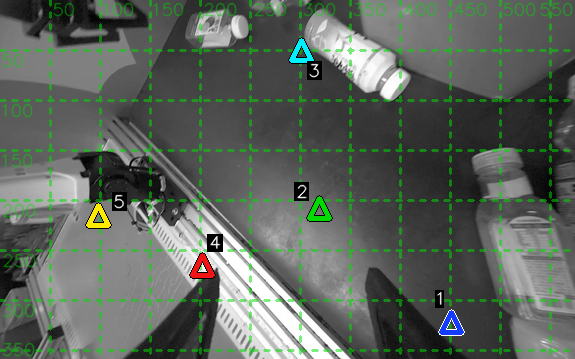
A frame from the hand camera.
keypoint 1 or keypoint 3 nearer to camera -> That's keypoint 1.
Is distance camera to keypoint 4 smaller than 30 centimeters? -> No.
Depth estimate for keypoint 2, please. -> Roughly 33.7 centimeters.
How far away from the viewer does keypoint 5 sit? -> Somewhere near 57.4 centimeters.
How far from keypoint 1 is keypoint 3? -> ~46.2 centimeters
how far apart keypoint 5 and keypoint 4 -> About 40.9 centimeters apart.
